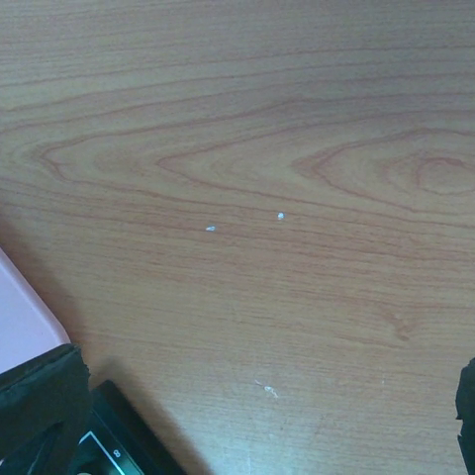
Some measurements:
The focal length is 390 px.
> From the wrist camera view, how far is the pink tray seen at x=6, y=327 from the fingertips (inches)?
7.2 inches
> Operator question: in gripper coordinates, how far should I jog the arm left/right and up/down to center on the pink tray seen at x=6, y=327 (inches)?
left by 5.7 inches / down by 2.4 inches
